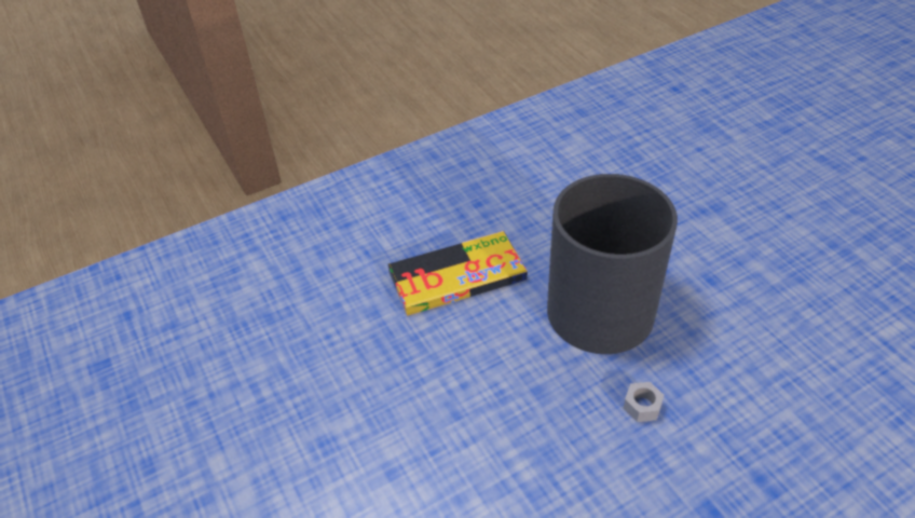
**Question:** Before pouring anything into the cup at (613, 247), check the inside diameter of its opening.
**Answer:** 52 mm

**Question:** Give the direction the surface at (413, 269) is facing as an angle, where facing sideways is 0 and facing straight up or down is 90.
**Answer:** 90 degrees

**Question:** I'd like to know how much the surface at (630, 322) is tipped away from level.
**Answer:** 90 degrees

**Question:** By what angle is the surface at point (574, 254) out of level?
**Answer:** 90 degrees

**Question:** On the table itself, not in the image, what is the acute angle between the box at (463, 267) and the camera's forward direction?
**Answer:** 72 degrees

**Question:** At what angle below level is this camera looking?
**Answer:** 47 degrees

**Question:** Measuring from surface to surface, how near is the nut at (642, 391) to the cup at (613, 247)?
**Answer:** 24 mm

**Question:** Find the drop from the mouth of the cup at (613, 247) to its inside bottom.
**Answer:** 68 mm

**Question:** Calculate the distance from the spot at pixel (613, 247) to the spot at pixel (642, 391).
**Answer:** 81 mm

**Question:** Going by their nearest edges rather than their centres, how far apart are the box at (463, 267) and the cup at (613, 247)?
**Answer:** 15 mm

